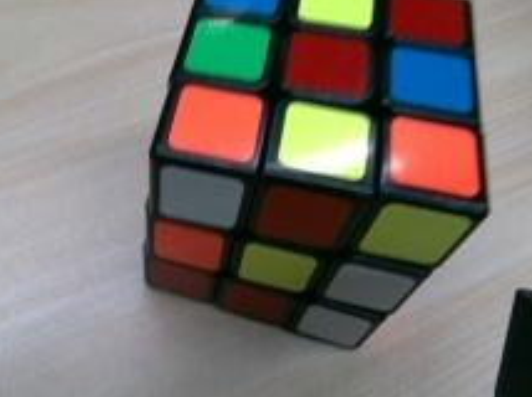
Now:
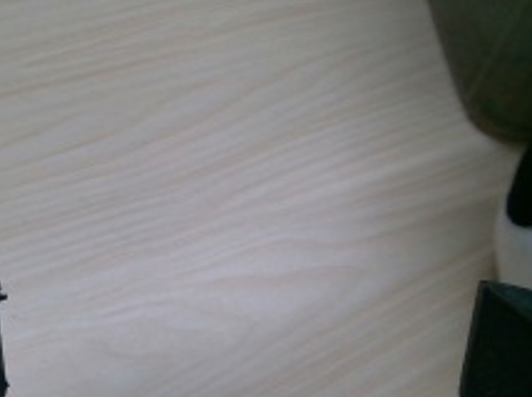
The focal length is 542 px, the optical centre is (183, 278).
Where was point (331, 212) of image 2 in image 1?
out of view
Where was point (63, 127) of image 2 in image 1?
out of view
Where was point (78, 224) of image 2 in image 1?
out of view
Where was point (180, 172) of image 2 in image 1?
out of view
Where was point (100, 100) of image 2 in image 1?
out of view
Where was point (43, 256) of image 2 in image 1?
out of view
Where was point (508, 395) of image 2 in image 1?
on the gripper
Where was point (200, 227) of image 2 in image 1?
out of view
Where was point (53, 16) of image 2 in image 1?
out of view
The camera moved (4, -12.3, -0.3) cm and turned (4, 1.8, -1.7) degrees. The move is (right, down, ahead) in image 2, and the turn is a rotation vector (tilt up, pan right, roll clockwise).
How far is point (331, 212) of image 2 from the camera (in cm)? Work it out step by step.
Match in image 1: out of view, so can't triangulate
Estimated depth ≈ 25.4 cm
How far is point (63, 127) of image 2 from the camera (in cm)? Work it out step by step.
Match in image 1: out of view, so can't triangulate
Estimated depth ≈ 27.3 cm
